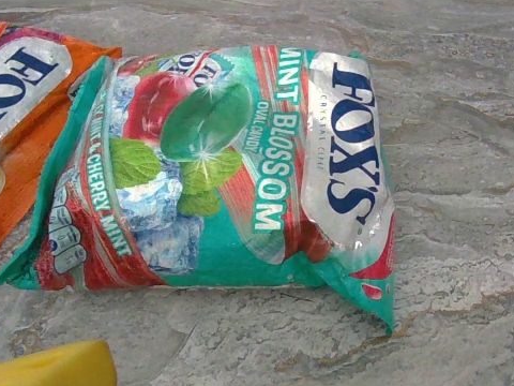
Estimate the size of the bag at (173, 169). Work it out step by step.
Physical size ≈ 14.0 cm
Opposite edges: (50, 156), (389, 192)
Apparent size = √((389 − 50)² + (192 − 156)²) = 341 px
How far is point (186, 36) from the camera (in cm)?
27.2
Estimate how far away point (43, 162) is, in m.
0.196
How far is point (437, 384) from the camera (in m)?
0.142
